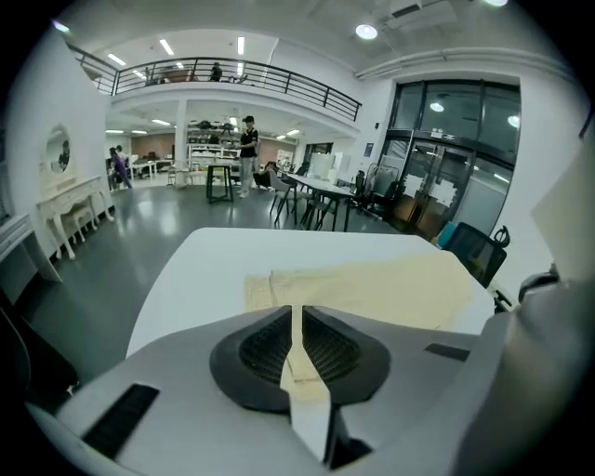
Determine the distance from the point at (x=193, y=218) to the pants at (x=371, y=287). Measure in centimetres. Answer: Around 238.0 centimetres, point to point.
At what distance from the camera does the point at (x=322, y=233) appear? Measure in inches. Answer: Looks like 19.1 inches.
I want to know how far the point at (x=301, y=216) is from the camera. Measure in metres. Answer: Approximately 2.719 metres.
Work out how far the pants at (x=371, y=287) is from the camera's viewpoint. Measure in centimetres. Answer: 28.4 centimetres, roughly.
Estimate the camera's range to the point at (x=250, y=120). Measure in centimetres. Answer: 227.2 centimetres.
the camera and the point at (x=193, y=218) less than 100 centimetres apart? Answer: No
